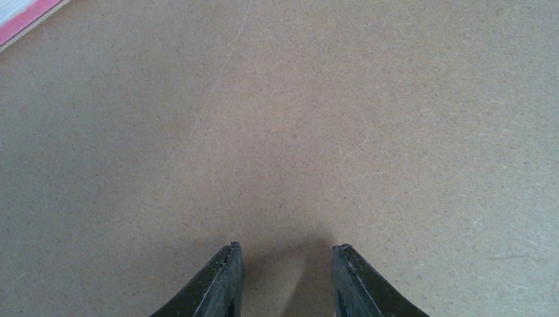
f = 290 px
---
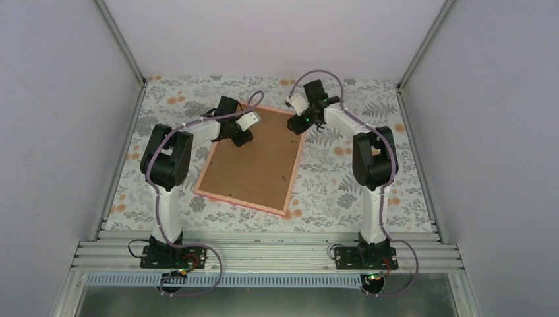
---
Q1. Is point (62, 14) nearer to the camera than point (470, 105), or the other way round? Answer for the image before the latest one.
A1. point (470, 105)

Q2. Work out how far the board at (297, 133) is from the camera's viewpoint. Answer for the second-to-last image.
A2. 4.7 inches

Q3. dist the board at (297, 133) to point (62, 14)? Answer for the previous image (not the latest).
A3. 5.1 inches

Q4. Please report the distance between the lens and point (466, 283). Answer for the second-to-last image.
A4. 4.1 inches

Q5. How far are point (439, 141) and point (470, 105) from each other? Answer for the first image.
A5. 0.8 inches

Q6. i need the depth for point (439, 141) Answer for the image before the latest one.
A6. 4.5 inches

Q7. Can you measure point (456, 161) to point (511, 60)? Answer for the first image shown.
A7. 2.0 inches

